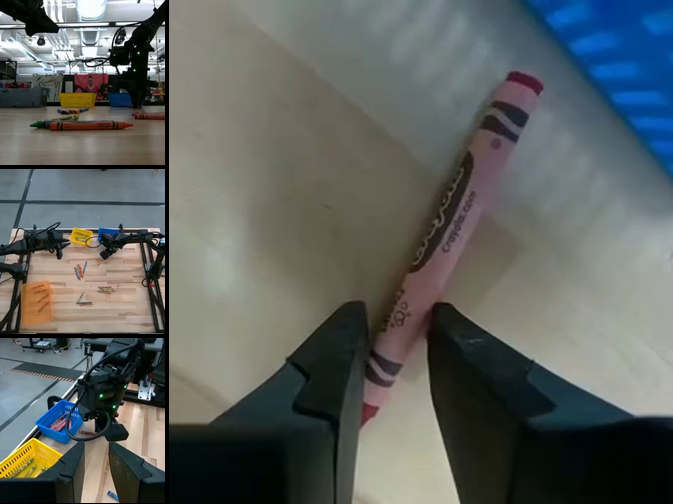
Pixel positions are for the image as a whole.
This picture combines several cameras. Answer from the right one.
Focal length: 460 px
Question: how far to strafe and how far to raise or lower to aim at the red crayon at <446, 245>
Use a full sentence.
Answer: Centering the claw on the red crayon at <446, 245> means moving it 8mm right and 22mm up.

